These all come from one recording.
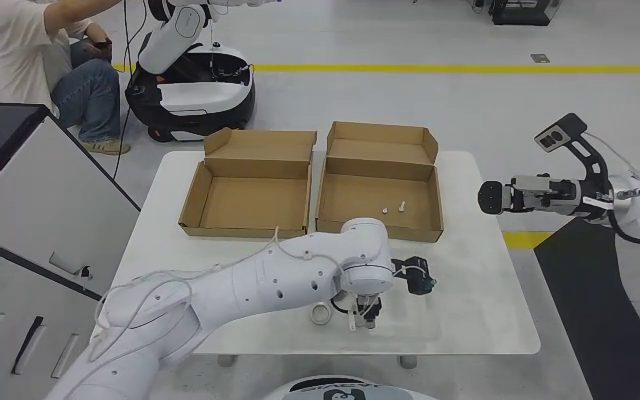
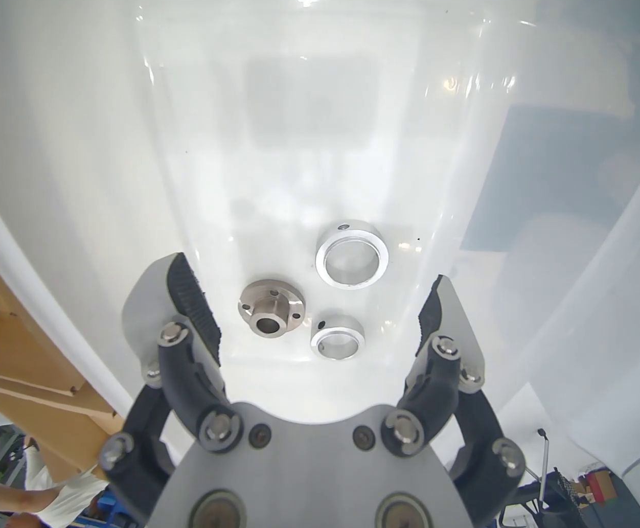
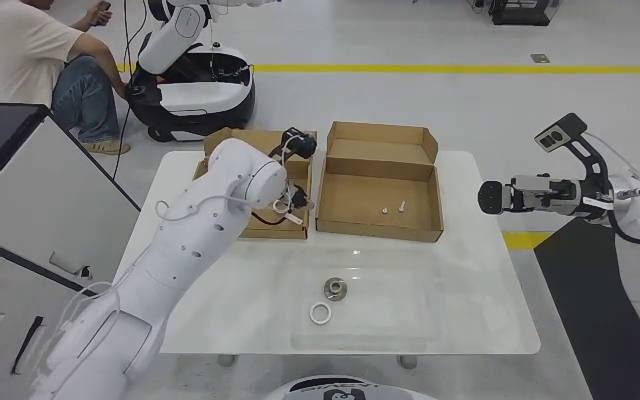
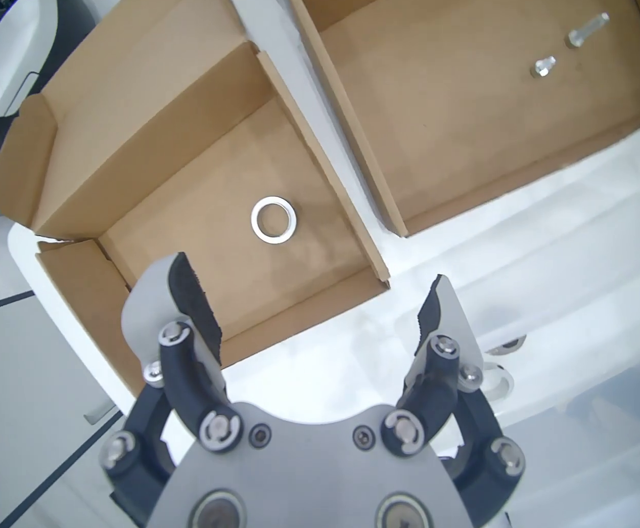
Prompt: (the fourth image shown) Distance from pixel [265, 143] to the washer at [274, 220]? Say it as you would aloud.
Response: Eight centimetres.

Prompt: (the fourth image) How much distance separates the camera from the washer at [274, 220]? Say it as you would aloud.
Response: Twenty-seven centimetres.

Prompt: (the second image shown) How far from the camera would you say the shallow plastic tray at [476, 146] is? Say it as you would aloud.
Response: Fourteen centimetres.

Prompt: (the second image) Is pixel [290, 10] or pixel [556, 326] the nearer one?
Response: Pixel [290, 10].

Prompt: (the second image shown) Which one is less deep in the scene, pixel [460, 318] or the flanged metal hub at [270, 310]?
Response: Pixel [460, 318].

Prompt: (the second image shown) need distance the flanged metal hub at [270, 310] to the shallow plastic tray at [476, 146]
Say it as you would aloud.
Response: Seventeen centimetres.

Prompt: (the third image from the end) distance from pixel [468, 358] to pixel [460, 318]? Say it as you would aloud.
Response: Two centimetres.

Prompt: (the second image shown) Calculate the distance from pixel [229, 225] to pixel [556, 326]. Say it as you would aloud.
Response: Twenty-seven centimetres.

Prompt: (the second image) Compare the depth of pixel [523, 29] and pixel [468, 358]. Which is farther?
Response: Pixel [523, 29].

